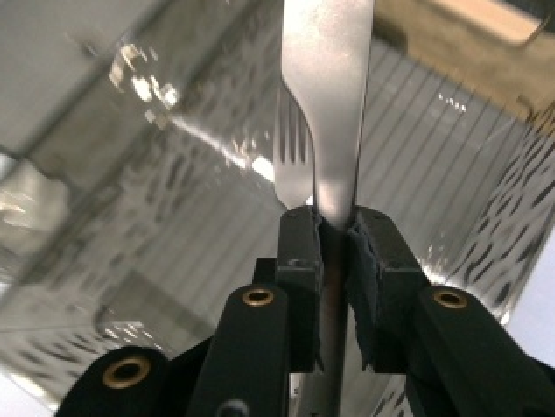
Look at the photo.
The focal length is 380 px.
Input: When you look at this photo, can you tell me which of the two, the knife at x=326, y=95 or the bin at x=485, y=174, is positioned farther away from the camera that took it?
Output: bin
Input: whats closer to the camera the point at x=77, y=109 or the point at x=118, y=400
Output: point at x=118, y=400
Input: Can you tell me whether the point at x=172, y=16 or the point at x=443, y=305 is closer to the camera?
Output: point at x=443, y=305
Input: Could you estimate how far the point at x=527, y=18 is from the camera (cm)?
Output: 19.5
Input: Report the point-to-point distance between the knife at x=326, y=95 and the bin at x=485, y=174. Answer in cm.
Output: 17.5
